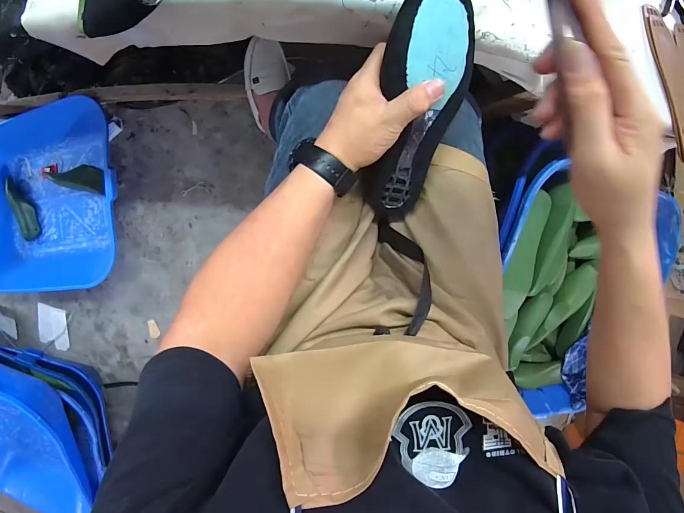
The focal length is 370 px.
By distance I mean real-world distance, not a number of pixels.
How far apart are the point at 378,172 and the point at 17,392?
889 mm

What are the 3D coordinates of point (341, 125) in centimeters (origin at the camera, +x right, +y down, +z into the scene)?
(0.1, -11.8, 32.0)

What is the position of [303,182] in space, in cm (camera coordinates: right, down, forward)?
(-3.4, -6.7, 32.7)

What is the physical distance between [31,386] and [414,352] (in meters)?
0.875

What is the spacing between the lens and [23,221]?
830 mm

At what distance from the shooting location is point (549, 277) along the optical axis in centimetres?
63.3

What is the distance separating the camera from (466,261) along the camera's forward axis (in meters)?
0.404

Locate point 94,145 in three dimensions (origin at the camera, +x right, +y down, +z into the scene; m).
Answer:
(-0.719, -0.338, 0.870)

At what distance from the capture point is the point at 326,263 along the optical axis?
400 millimetres

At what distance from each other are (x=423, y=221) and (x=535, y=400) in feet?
2.025

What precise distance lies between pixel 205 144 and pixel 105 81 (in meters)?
0.375

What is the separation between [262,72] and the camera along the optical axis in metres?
0.721

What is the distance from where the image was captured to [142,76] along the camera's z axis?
2.612 ft

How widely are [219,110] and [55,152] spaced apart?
0.563m

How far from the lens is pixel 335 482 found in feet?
0.619

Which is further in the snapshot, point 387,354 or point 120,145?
point 120,145

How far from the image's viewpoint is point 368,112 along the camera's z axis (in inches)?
12.14

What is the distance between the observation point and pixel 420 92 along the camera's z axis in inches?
11.58

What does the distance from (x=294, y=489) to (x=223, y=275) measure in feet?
0.627
